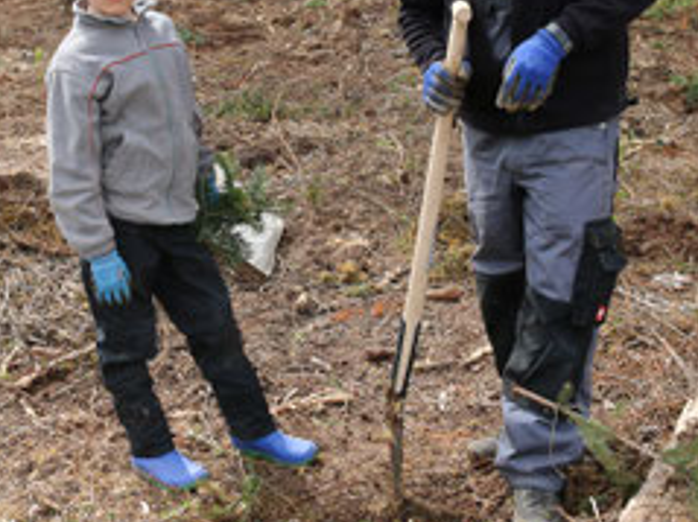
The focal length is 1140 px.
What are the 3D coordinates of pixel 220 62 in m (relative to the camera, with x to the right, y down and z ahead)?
(-0.93, -1.44, 8.13)

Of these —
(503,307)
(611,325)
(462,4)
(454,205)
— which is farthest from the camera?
(454,205)

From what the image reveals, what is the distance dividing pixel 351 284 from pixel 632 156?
2.00 metres

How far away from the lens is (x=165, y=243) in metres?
3.43

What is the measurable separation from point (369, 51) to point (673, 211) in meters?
3.40

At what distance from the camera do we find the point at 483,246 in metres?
3.39

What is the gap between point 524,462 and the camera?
327 cm

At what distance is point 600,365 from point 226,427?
1.35 metres

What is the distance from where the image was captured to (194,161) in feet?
11.2

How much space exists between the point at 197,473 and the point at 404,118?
12.0 feet

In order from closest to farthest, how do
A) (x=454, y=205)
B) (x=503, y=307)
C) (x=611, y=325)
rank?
(x=503, y=307) → (x=611, y=325) → (x=454, y=205)

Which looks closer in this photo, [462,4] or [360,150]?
[462,4]

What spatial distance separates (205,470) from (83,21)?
4.73ft

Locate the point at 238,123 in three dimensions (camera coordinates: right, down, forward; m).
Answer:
(-0.67, -0.82, 6.75)

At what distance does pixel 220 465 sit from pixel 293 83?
4.27 metres

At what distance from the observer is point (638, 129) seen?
6.54 m

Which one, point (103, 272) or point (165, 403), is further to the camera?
point (165, 403)

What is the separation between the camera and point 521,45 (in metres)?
2.93

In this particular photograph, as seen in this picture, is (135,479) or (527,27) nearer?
(527,27)

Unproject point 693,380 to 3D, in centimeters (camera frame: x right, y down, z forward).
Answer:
(115, 39, 389)

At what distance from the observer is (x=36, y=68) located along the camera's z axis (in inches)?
322

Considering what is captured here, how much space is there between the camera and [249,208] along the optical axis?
170 inches

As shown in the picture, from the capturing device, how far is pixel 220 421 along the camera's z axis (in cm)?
400
